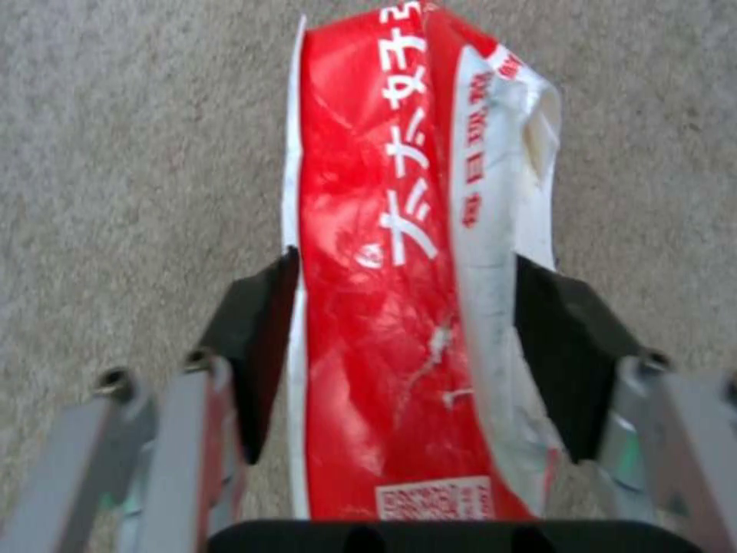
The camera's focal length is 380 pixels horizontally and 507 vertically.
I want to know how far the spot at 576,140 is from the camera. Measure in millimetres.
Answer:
Approx. 142 millimetres
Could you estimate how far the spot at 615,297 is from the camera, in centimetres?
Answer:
Approx. 13.5 centimetres
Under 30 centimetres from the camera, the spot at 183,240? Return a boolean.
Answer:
True
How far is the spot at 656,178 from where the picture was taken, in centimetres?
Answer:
Approx. 13.7 centimetres
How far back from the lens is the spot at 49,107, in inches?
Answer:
Approx. 6.9 inches
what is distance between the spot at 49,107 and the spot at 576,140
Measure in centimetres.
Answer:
Approx. 23.5 centimetres
